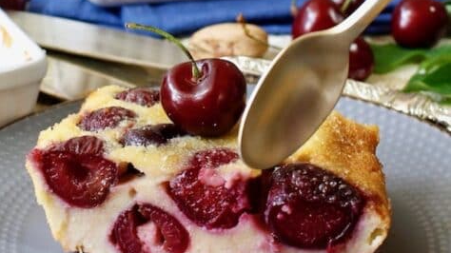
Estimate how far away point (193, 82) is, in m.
0.60
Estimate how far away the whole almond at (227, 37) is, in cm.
74.1
